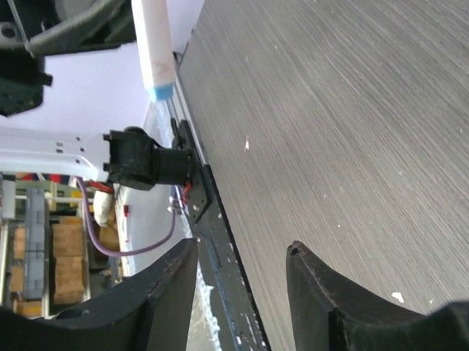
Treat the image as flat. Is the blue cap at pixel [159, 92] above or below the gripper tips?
above

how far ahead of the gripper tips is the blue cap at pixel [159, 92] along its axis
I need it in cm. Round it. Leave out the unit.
4

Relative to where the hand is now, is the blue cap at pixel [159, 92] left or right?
left

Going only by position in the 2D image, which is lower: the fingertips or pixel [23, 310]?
pixel [23, 310]

